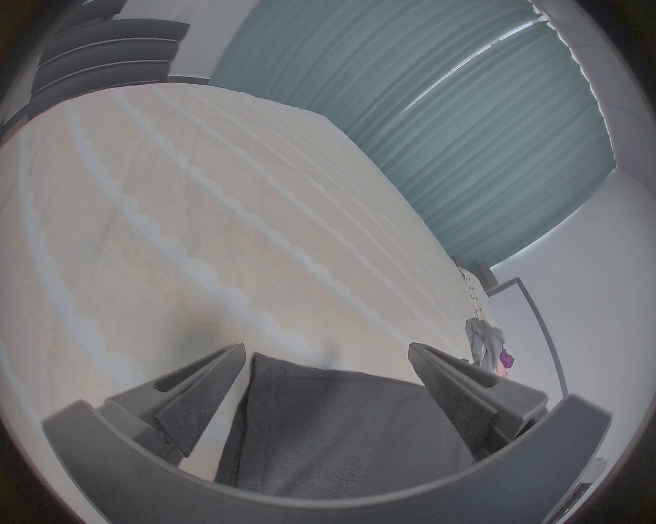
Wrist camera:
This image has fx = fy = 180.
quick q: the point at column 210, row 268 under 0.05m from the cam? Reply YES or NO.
NO
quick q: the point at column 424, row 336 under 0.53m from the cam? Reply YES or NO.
YES
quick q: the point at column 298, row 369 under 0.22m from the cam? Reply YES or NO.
YES
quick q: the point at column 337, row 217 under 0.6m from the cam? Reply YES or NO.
YES
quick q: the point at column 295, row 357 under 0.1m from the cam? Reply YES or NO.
NO
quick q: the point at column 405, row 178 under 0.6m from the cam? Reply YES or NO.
NO
